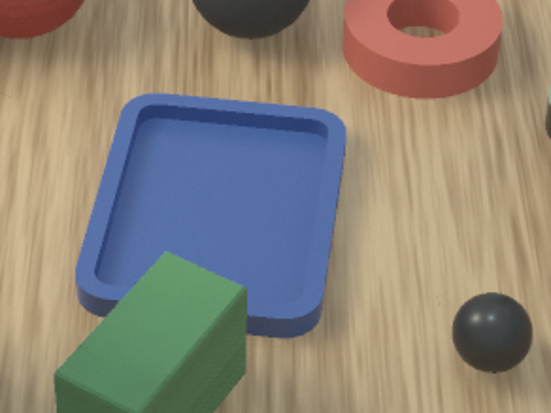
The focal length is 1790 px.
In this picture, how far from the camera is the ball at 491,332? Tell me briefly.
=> Maybe 64.8 cm.
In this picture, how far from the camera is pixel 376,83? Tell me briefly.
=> Maybe 78.2 cm.
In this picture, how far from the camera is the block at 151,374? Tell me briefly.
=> Maybe 60.2 cm.
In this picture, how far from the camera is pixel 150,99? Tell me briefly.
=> Maybe 75.9 cm.
